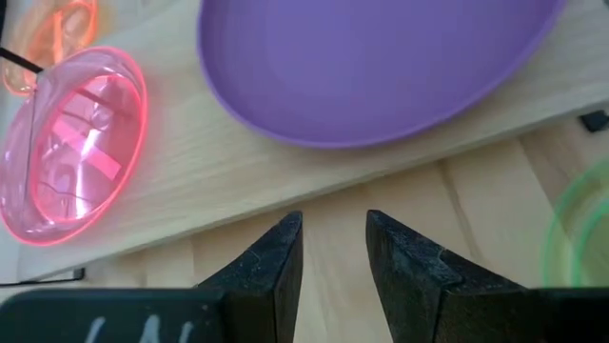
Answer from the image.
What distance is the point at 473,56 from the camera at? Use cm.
15.6 cm
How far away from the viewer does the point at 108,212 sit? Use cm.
22.1 cm
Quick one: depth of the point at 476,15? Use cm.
16.3 cm
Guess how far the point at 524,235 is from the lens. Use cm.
16.6 cm
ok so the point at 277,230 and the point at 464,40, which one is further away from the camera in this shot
the point at 464,40
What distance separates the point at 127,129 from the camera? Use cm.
23.6 cm
